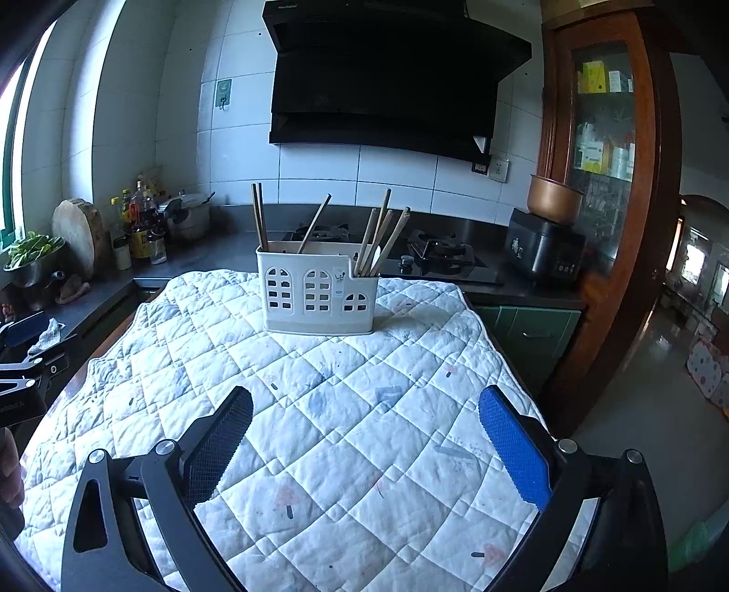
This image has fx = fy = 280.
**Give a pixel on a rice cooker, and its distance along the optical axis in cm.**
(544, 246), 78 centimeters

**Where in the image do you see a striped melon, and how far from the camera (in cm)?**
I can't answer that: there isn't a striped melon in the photo.

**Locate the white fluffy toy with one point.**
I don't see the white fluffy toy anywhere in the frame.

